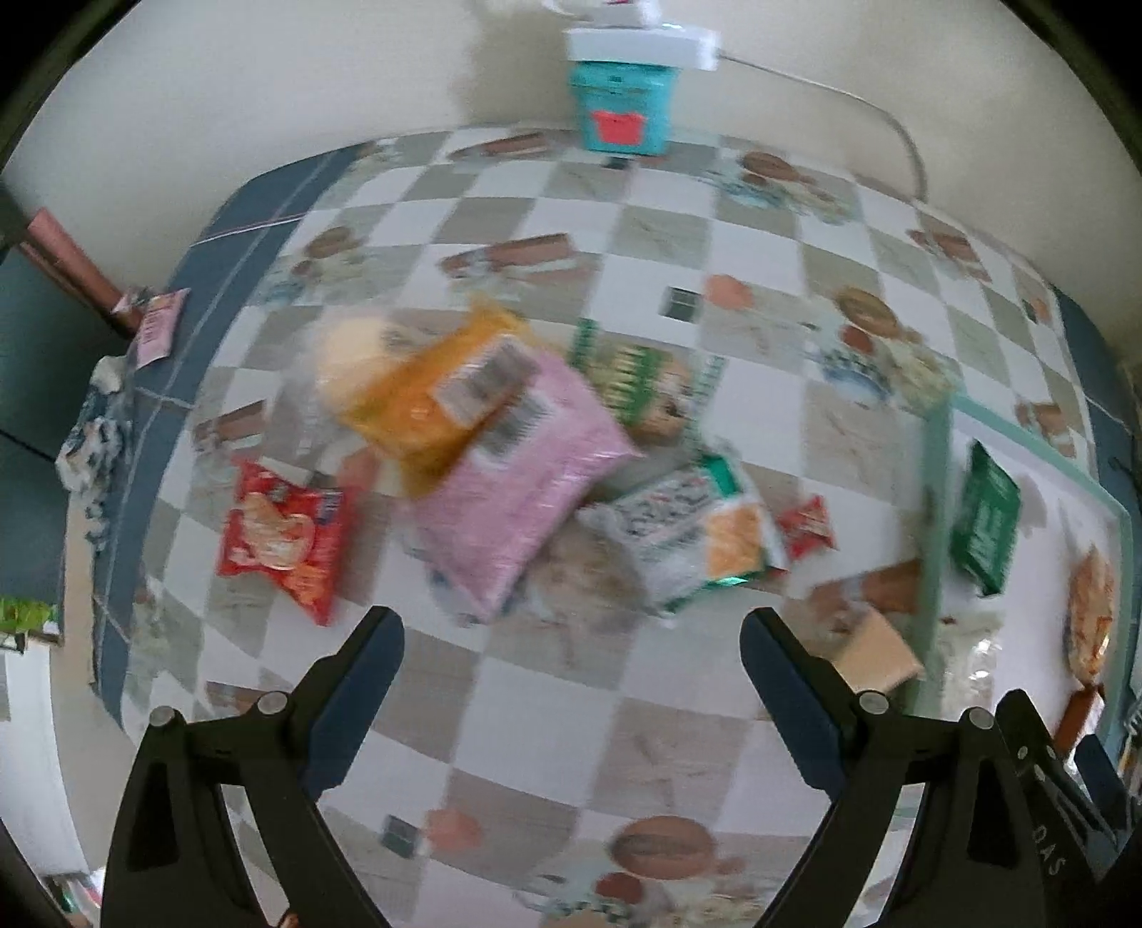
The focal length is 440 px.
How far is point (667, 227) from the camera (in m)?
0.26
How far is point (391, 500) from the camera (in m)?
0.22
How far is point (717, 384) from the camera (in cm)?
22.0
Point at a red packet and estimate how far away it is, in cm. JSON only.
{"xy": [283, 533], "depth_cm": 18.8}
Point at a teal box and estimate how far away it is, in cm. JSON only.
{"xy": [608, 123], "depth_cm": 26.3}
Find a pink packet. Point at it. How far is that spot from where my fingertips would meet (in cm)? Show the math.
Where the fingertips would meet: at (568, 605), depth ≈ 13.1 cm
Pink packet: at (537, 459), depth ≈ 17.5 cm
Ahead = object depth - fingertip depth = 17.5 - 13.1 = 4.4 cm
Right of the fingertips ≈ -1.3 cm
Down from the fingertips ≈ -4.7 cm
Distance = √(ahead² + right² + down²) = √(4.4² + (-1.3)² + (-4.7)²) = 6.6 cm
